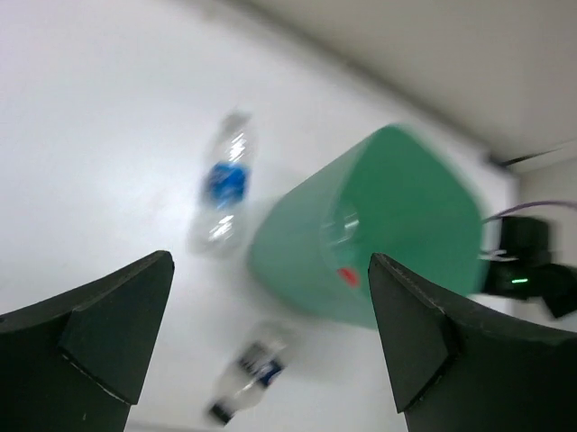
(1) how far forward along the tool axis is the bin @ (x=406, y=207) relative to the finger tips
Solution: 26.3 cm along the approach axis.
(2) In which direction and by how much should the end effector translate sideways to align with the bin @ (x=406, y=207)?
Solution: 18.7 cm to the right to line up with the bin @ (x=406, y=207).
